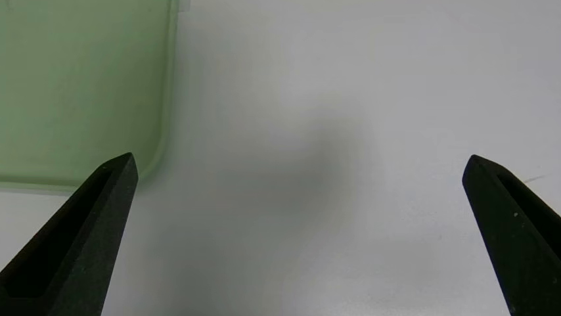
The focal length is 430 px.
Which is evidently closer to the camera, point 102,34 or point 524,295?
point 524,295

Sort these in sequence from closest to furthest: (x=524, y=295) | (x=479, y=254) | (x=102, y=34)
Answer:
(x=524, y=295)
(x=479, y=254)
(x=102, y=34)

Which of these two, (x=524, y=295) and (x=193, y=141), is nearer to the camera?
(x=524, y=295)

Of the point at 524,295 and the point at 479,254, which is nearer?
the point at 524,295

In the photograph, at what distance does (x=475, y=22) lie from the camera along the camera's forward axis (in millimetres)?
248

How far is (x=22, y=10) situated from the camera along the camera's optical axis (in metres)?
0.256

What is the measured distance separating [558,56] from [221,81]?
187 millimetres

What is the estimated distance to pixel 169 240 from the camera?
23.7 cm

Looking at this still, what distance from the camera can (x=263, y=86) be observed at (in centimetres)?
24.7

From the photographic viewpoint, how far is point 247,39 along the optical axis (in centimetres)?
25.1

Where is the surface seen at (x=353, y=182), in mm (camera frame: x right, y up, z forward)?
(40, -14, 238)

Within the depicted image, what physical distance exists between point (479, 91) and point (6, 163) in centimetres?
27.5

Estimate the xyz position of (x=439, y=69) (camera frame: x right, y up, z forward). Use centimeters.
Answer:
(8.8, 4.9, 24.5)

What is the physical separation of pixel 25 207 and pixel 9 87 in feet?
0.239

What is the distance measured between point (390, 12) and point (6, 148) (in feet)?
0.778

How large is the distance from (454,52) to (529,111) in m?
0.052

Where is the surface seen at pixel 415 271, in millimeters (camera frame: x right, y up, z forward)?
(73, -62, 231)

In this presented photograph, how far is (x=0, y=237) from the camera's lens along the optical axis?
0.240 metres

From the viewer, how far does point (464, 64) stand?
0.245m

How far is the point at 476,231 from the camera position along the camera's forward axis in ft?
0.764

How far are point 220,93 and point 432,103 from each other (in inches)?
4.69

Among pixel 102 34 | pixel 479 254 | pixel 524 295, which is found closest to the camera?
pixel 524 295

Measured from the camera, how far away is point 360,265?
0.232 meters
